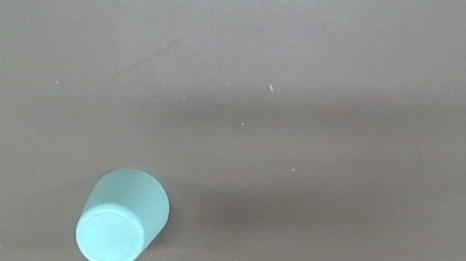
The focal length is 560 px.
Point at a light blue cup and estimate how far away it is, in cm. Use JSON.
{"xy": [128, 205], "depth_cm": 46.2}
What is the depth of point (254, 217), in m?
0.537
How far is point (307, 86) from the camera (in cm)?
51.0
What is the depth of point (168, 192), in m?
0.533
